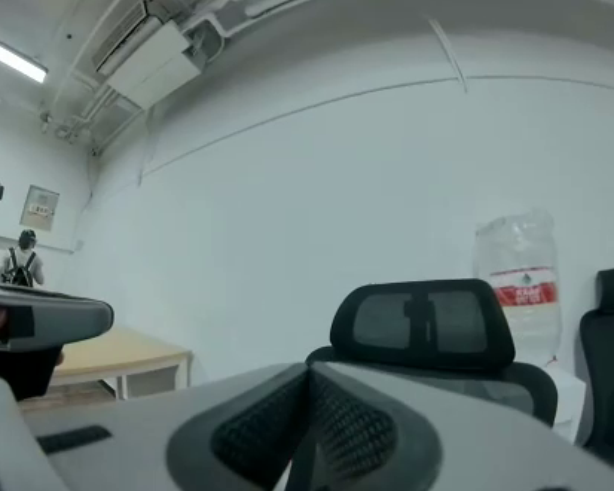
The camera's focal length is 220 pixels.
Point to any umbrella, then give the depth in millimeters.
This photo doesn't show any umbrella.

What's the camera-distance offset of point <249, 122> beyond point <274, 295>?
315 millimetres

Looking at this photo, what's the depth of the headrest @ <428, 322>?
361 millimetres

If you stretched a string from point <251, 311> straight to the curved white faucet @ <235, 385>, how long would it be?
This image doesn't seem to have a curved white faucet in it.

